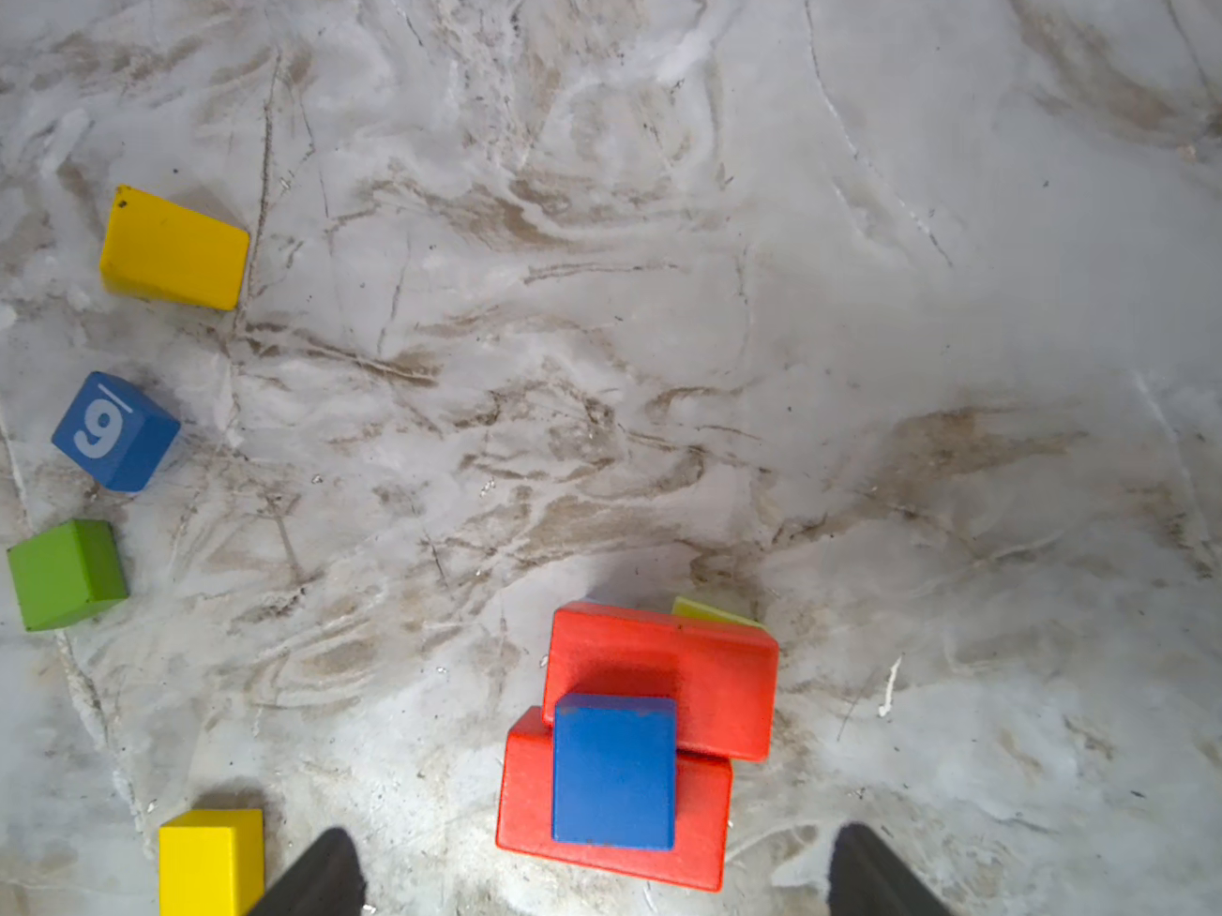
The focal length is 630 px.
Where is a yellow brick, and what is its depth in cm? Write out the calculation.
Position in the image: (173, 248)
Edges: (165, 301), (184, 208)
Apparent span = sqrt((184 - 165)**2 + (301 - 208)**2) = 95 px
True span ~ 3.2 cm
Distance from the camera = focal length * true span / apparent span = 630 * 3.2 / 95 = 21.2 cm
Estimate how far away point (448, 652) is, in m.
0.219
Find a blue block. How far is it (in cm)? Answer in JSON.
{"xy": [614, 772], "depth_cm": 14.8}
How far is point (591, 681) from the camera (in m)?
0.166
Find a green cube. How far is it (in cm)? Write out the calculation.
Position in the image: (67, 574)
Edges: (56, 527), (79, 620)
Apparent span = sqrt((79 - 56)**2 + (620 - 527)**2) = 96 px
True span ~ 3.3 cm
Distance from the camera = focal length * true span / apparent span = 630 * 3.3 / 96 = 21.7 cm
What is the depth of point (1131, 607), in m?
0.191
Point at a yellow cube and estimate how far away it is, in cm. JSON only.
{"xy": [210, 868], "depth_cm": 20.9}
